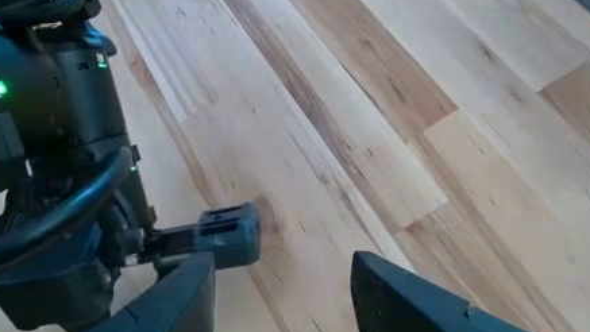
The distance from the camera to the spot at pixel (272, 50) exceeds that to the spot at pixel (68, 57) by 6.0 in.
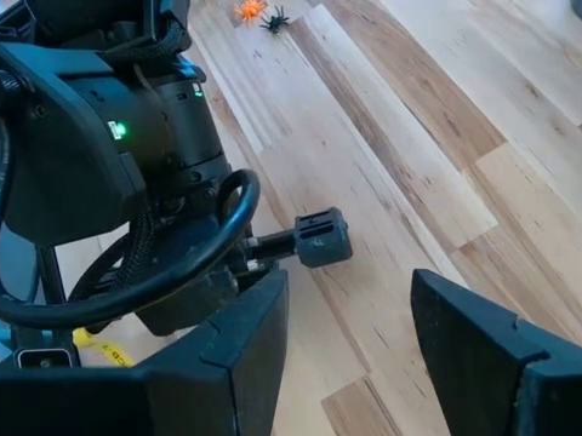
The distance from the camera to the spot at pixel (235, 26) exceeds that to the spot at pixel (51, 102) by 10.7 in.
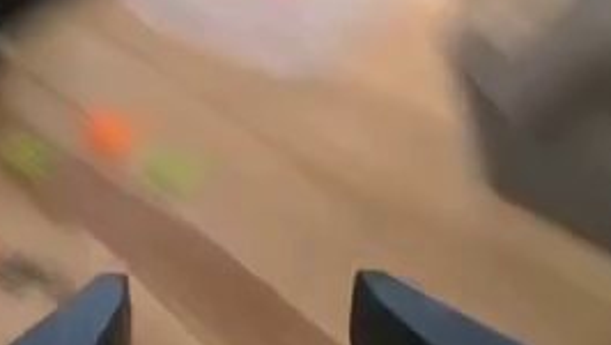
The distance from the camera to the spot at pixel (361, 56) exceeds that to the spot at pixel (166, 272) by 3.1 in.
